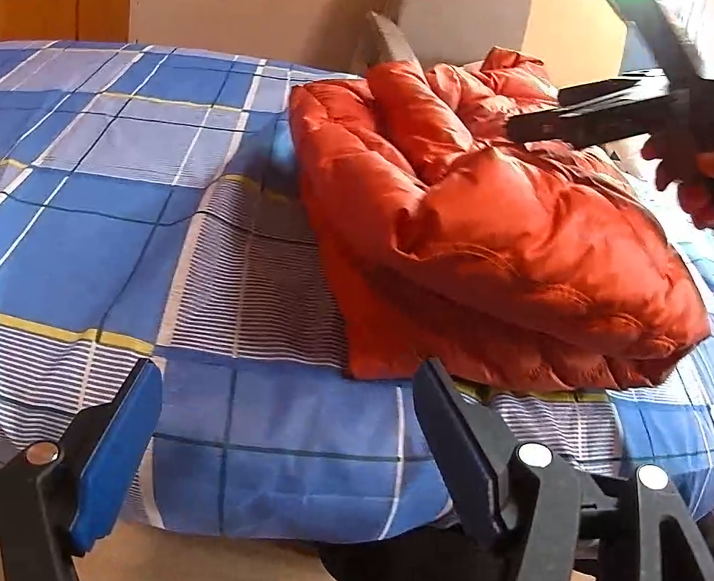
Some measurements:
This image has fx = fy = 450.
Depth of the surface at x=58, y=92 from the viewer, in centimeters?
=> 37.6
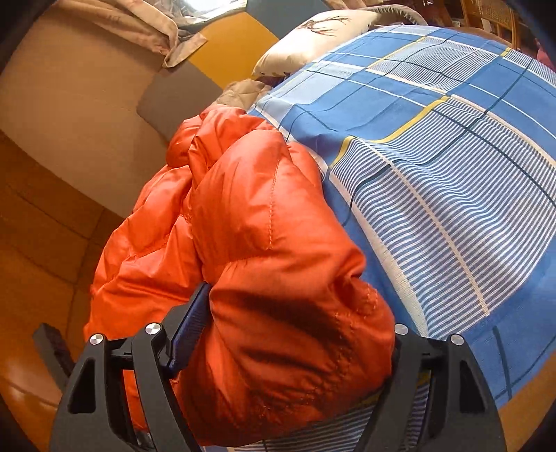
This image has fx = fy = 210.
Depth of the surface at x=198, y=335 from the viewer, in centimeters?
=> 8.6
